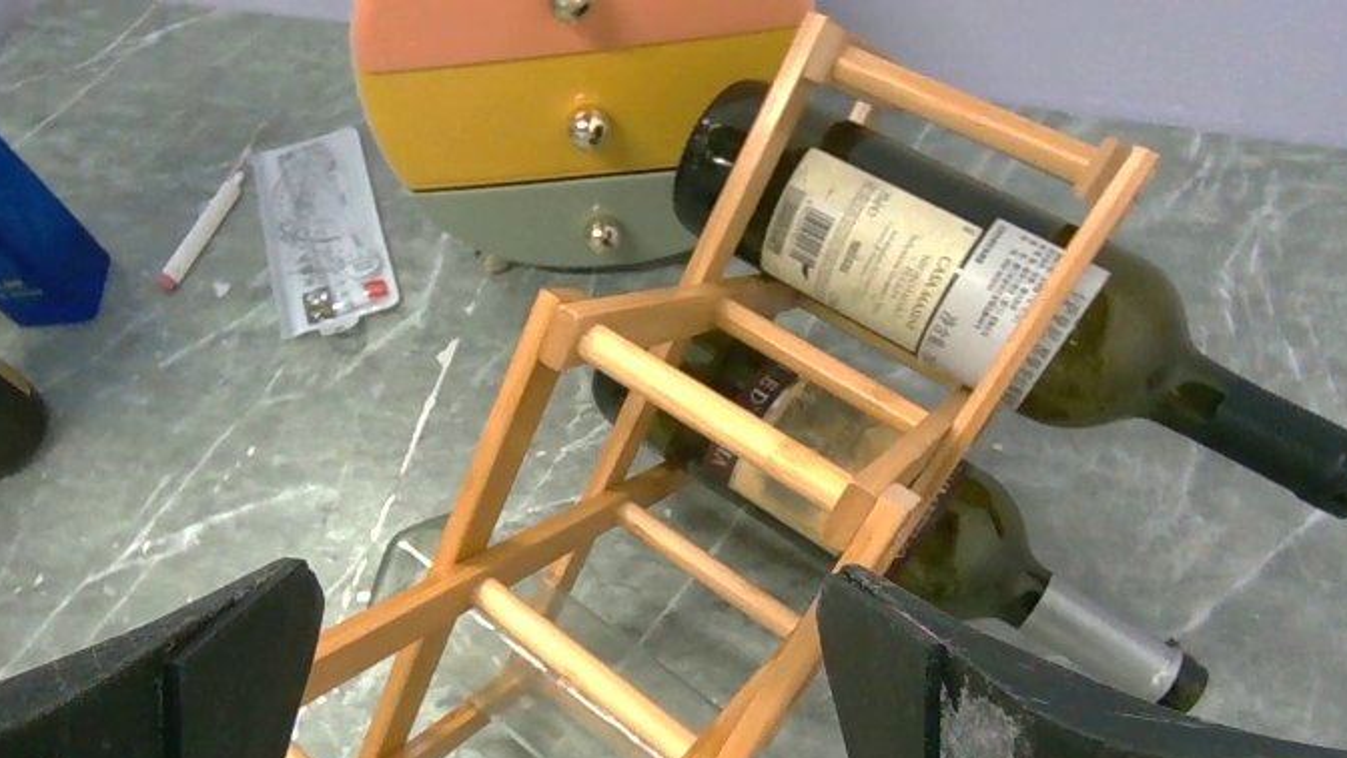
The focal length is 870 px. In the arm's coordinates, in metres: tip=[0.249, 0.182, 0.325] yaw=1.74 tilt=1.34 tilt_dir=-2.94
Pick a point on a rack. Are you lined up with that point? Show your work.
Rack: at (624, 331)
Going straight down, the gripper lands at: (634, 746)
Gap right in the picture ≈ 0.002 m
Gap up in the picture ≈ 0.126 m
Picture right, in the arm's axes = (cos(yaw), sin(yaw)) = (cos(1.74), sin(1.74)) = (-0.168, 0.986)
Picture up, in the arm's axes = (-sin(yaw), cos(yaw)) = (-0.986, -0.168)
Move = gap right × picture right + gap up × picture up = 0.002 × (-0.168, 0.986) + 0.126 × (-0.986, -0.168) = (-0.125, -0.019) m
New position = tip + move = (0.249, 0.182) + (-0.125, -0.019) = (0.124, 0.163) m
Distance to move = √((-0.125)² + (-0.019)²) = 0.126 m
Lined up (within 0.02 m)? 0.126 ≥ 0.02, so no
